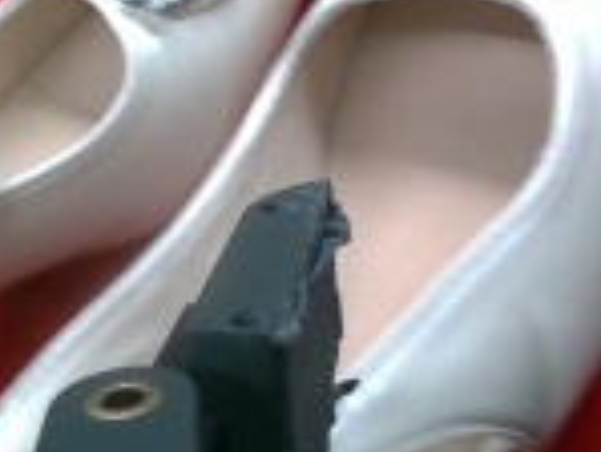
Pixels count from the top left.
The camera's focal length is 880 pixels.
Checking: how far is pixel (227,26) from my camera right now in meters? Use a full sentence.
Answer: By my estimate, pixel (227,26) is 0.204 metres from the camera.
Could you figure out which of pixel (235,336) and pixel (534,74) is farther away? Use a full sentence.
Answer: Of pixel (235,336) and pixel (534,74), the more distant from the viewpoint is pixel (534,74).
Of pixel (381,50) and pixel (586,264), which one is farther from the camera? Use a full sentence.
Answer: Comparing how far pixel (586,264) and pixel (381,50) are from the camera, the farther is pixel (381,50).
